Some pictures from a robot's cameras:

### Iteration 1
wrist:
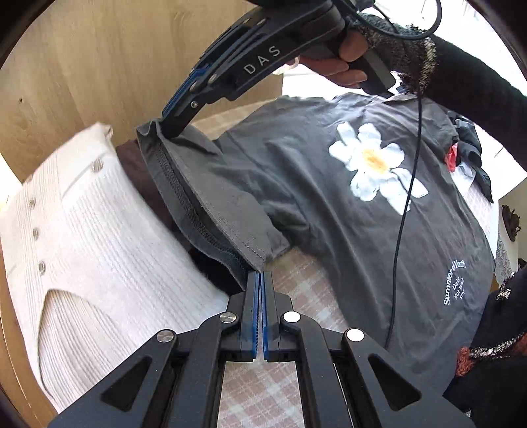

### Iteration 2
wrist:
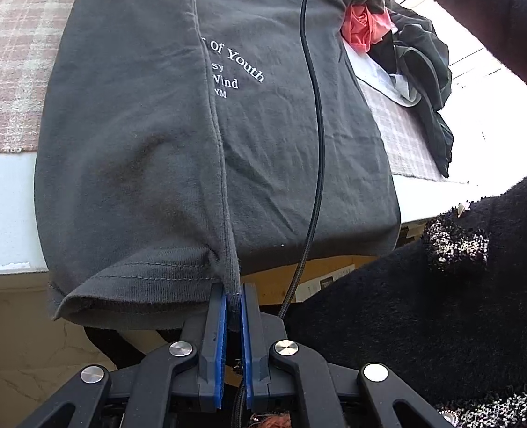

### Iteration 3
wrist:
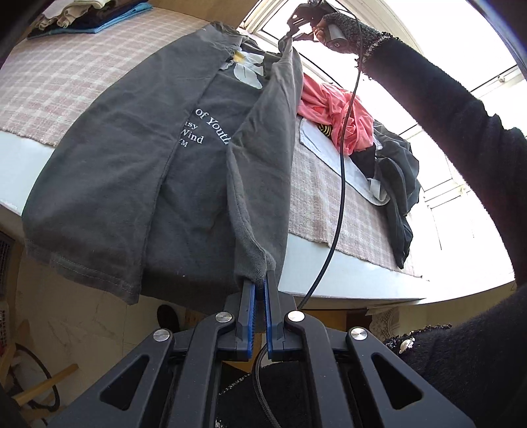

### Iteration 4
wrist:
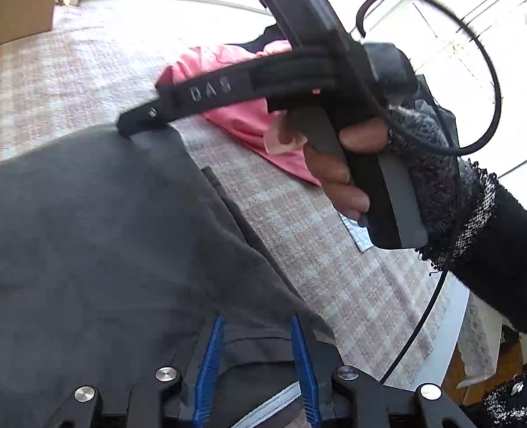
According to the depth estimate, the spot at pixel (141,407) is 54 mm from the camera.
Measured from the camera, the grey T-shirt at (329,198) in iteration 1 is 256 mm away.
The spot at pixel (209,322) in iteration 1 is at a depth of 72 mm.
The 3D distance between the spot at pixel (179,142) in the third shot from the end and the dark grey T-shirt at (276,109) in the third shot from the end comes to 131 mm.
